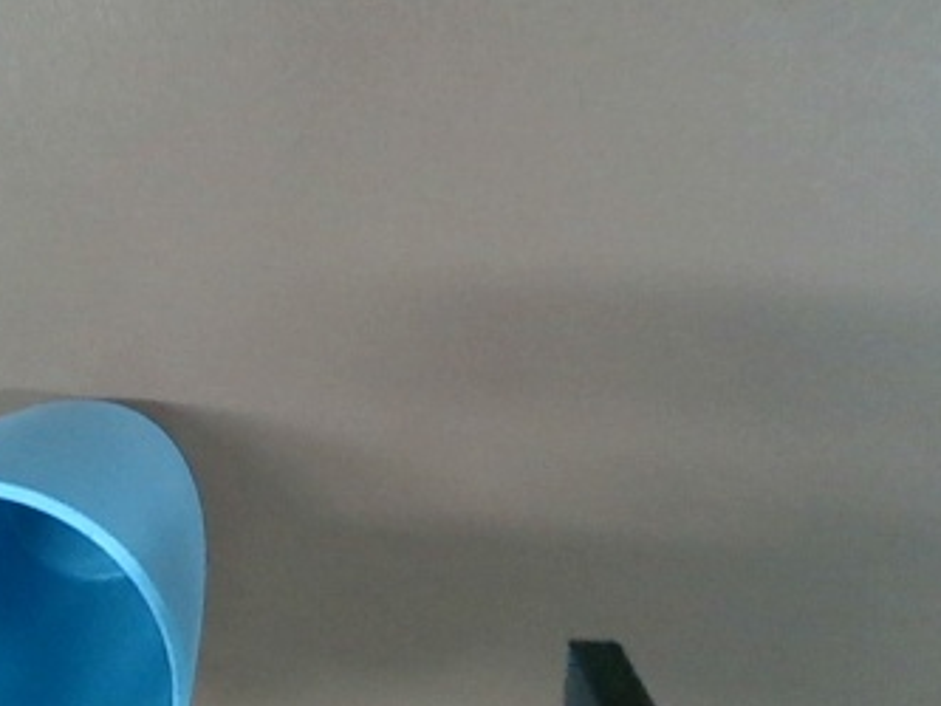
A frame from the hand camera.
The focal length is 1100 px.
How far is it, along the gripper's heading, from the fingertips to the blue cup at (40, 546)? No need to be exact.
13 centimetres ahead.
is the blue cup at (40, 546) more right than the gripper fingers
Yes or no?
No.
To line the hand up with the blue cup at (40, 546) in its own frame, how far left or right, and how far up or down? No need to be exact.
Go 7 centimetres left and 3 centimetres down.
